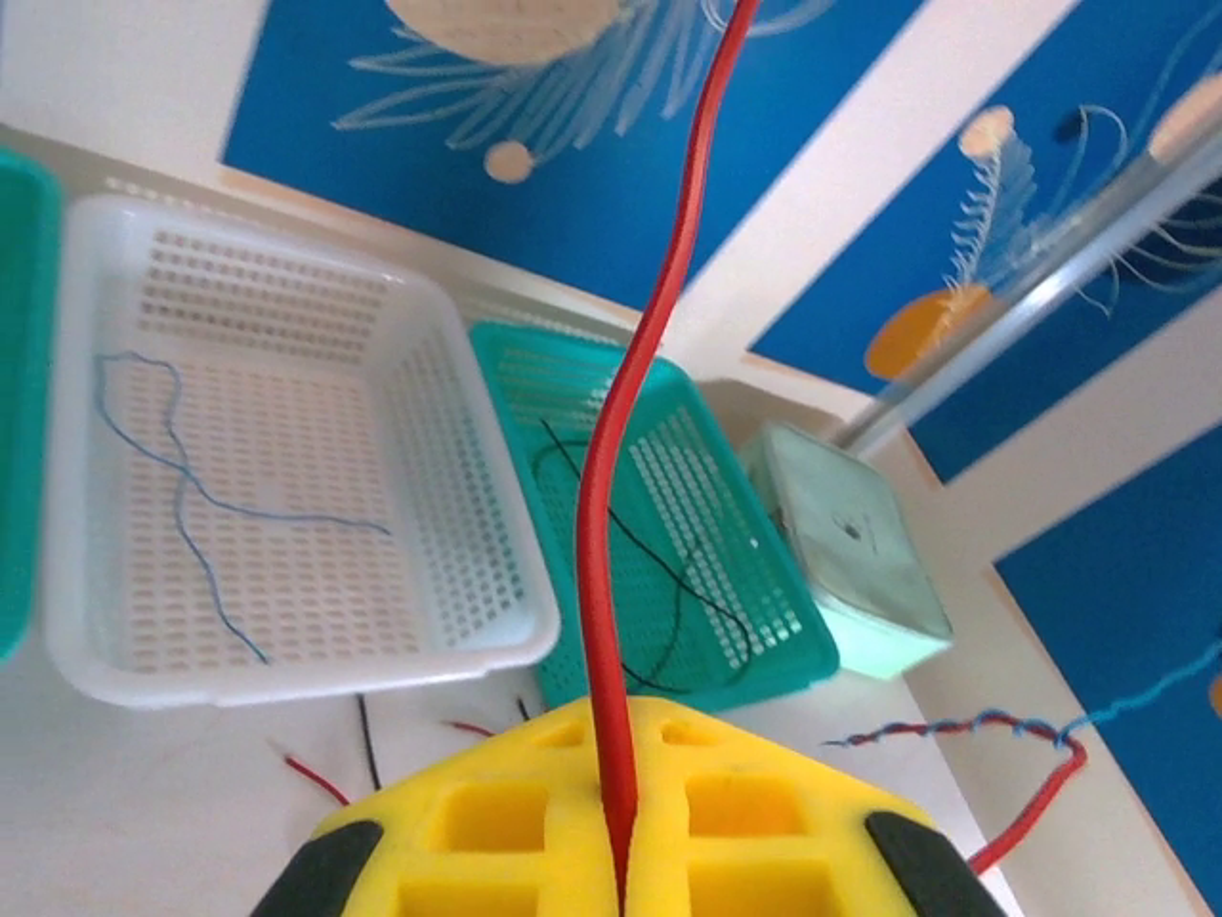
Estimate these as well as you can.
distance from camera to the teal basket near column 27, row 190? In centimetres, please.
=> I'd say 45.1 cm.
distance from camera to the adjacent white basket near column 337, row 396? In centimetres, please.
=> I'd say 61.8 cm.
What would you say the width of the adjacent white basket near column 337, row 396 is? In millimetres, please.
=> roughly 267 mm
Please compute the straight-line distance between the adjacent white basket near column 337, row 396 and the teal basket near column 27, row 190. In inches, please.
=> They're about 9.4 in apart.
